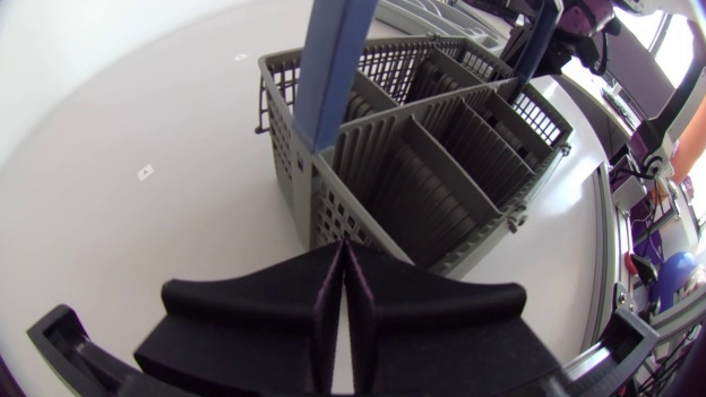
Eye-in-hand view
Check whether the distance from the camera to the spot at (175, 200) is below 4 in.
no
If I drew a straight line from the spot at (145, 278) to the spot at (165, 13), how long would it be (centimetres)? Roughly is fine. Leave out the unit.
55
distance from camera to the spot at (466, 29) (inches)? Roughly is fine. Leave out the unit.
19
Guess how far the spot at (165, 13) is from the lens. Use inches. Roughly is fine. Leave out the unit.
13
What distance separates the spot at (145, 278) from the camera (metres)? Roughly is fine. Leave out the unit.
0.15
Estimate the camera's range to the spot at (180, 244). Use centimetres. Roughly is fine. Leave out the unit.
18
